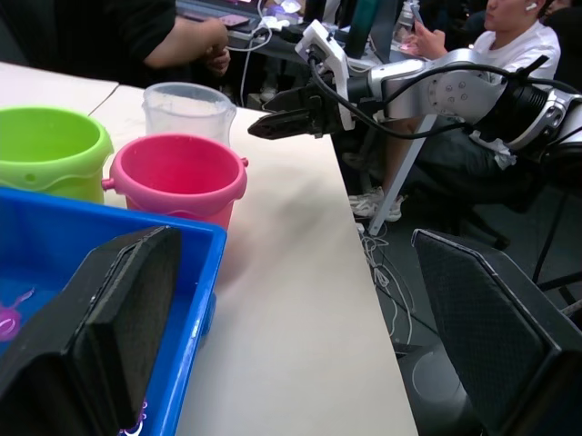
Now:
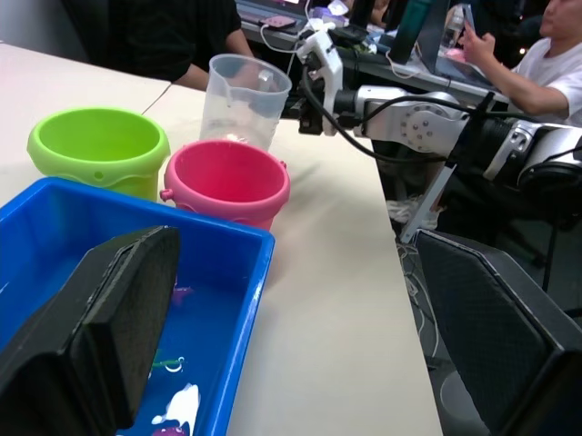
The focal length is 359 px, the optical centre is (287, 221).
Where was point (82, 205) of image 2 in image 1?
[11, 211]
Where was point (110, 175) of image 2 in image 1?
[44, 177]
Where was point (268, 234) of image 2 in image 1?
[220, 229]
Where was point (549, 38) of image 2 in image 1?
[493, 31]
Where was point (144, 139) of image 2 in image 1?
[82, 137]
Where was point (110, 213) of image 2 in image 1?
[45, 217]
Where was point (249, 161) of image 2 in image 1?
[199, 156]
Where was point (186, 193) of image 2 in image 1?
[129, 192]
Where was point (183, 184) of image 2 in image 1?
[125, 182]
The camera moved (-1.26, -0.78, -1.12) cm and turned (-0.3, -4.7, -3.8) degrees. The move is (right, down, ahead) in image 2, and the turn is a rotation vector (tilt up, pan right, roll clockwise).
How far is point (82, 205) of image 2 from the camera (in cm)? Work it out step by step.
Match in image 1: (11, 211)
Lens distortion: small
With the camera's turn undone = (11, 211) rotated by (0.3, 4.7, 3.8) degrees = (56, 193)
Parallax in x = 56 - 82 = -26 px
Pixels from centre = 56 - 287 = -231 px
Depth = (focal length · move right - pixels from centre · move ahead) / parallax = (359 · (-1.26) - (-231) · (-1.12)) / (-26) = (-452.34 - 258.72) / (-26) = -711.06 / (-26) = 27.3 cm
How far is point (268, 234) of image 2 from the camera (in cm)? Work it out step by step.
Match in image 1: (220, 229)
Lens distortion: small
With the camera's turn undone = (220, 229) rotated by (0.3, 4.7, 3.8) degrees = (250, 224)
Parallax in x = 250 - 268 = -18 px
Pixels from centre = 250 - 287 = -37 px
Depth = (focal length · move right - pixels from centre · move ahead) / parallax = (359 · (-1.26) - (-37) · (-1.12)) / (-18) = (-452.34 - 41.44) / (-18) = -493.78 / (-18) = 27.4 cm
